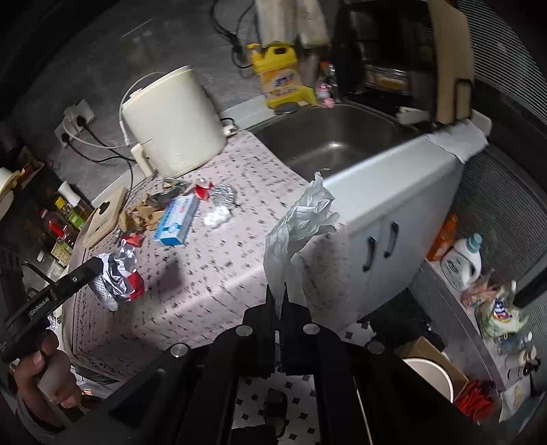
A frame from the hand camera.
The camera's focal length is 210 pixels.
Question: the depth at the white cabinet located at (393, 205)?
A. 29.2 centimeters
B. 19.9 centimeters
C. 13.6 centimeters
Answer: A

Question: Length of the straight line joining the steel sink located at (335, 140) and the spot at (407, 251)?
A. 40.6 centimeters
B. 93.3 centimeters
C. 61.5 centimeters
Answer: A

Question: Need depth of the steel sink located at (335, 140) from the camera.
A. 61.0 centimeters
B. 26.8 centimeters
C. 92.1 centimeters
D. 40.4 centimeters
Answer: A

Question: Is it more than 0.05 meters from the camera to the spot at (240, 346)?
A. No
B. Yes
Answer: B

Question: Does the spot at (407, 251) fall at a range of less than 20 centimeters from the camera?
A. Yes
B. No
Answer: B

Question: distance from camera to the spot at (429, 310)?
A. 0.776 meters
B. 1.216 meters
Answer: A

